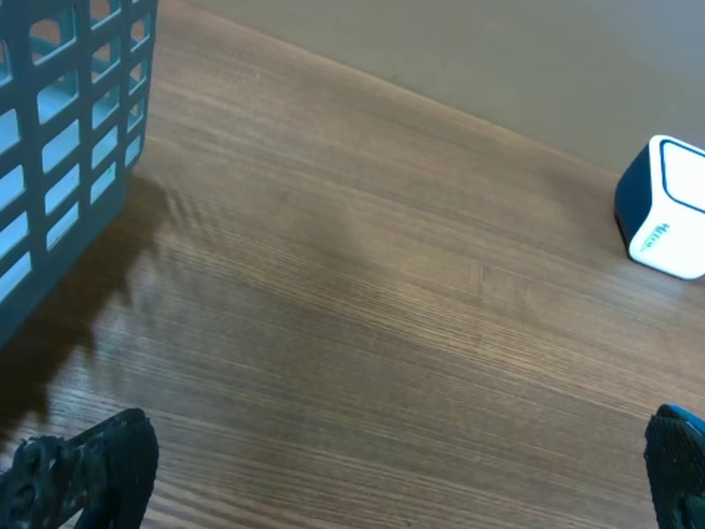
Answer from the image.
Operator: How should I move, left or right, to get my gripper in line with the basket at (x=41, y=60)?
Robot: Left.
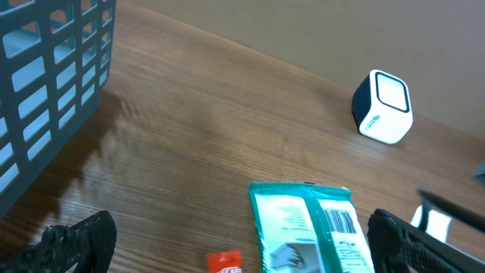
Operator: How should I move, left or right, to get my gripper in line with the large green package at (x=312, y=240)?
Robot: Right.
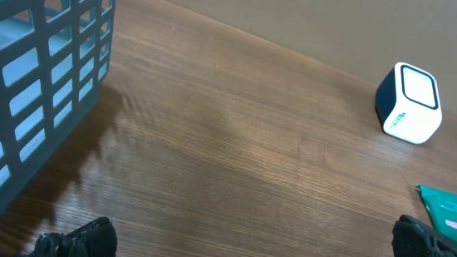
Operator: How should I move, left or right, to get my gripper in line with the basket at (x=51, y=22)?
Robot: Left.
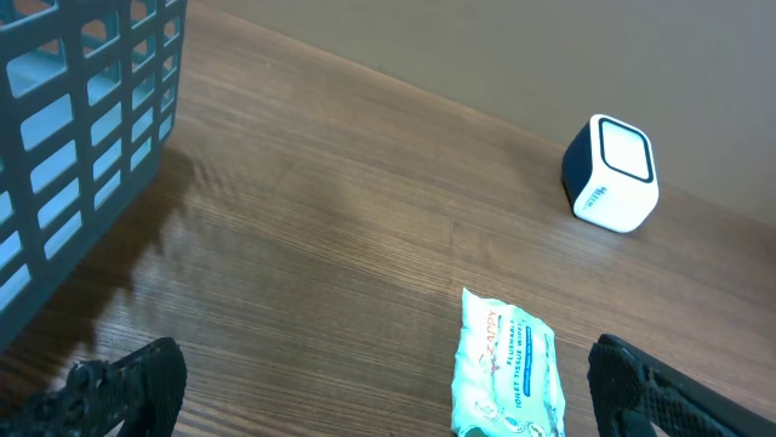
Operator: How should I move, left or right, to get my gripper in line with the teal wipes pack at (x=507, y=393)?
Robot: Right.
